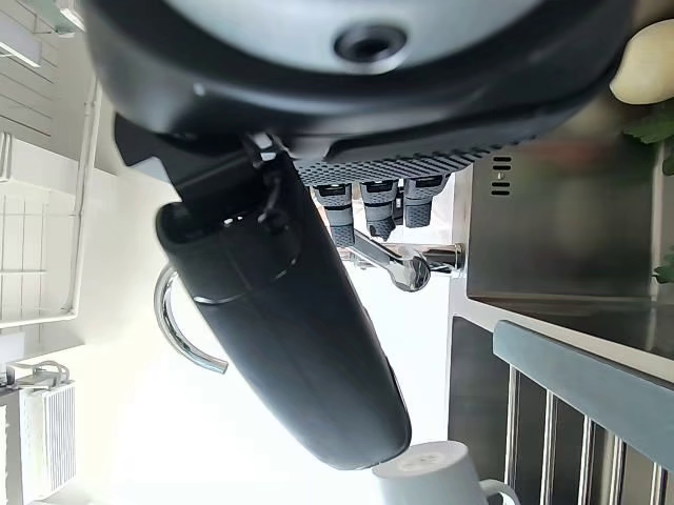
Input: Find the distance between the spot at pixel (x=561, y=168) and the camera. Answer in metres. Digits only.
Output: 0.330
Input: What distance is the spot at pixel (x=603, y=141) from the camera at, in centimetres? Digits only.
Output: 32.2
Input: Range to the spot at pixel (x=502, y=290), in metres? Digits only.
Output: 0.341
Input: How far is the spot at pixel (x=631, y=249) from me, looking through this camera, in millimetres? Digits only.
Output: 321
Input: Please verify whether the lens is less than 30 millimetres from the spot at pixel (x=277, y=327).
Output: no
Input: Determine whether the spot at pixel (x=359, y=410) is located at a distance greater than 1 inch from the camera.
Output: yes
